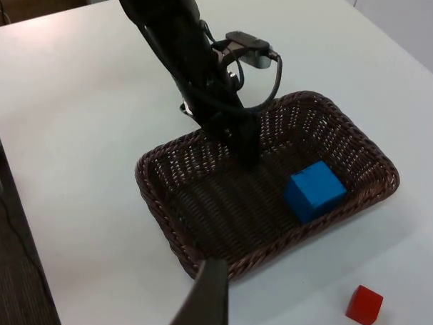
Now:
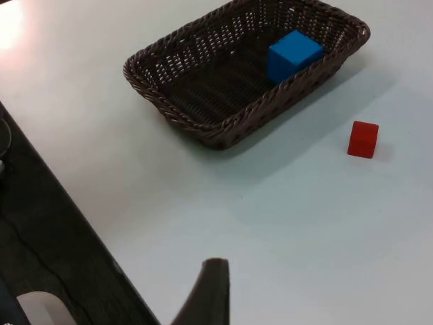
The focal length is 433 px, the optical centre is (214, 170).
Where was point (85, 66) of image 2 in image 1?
[100, 127]
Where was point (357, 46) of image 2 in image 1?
[383, 198]
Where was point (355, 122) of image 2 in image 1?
[360, 286]
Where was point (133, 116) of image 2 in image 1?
[137, 206]
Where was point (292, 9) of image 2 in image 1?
[324, 122]
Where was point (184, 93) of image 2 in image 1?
[194, 194]
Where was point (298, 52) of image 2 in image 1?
[320, 191]
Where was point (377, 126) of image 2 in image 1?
[381, 298]
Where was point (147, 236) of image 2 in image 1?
out of view
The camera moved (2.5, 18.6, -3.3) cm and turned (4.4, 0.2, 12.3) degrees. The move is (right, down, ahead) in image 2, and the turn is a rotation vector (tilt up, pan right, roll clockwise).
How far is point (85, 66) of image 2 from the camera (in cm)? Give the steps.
Same point in image 1: (100, 127)
Lens distortion: small
With the camera's turn undone = (100, 127) rotated by (-4.4, -0.2, -12.3) degrees = (96, 185)
Parallax in y = 185 - 66 = 119 px
Pixels from centre = 185 - 170 = 15 px
Depth = (focal length * move down - pixels from centre * move ahead) / parallax = (433 * 18.6 - 15 * (-3.3)) / 119 = (8053.8 - (-49.5)) / 119 = 8103.3 / 119 = 68.1 cm
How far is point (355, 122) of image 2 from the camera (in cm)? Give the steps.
Same point in image 1: (360, 286)
Lens distortion: small
With the camera's turn undone = (360, 286) rotated by (-4.4, -0.2, -12.3) degrees = (387, 287)
Parallax in y = 287 - 122 = 165 px
Pixels from centre = 287 - 170 = 117 px
Depth = (focal length * move down - pixels from centre * move ahead) / parallax = (433 * 18.6 - 117 * (-3.3)) / 165 = (8053.8 - (-386.1)) / 165 = 8439.9 / 165 = 51.2 cm
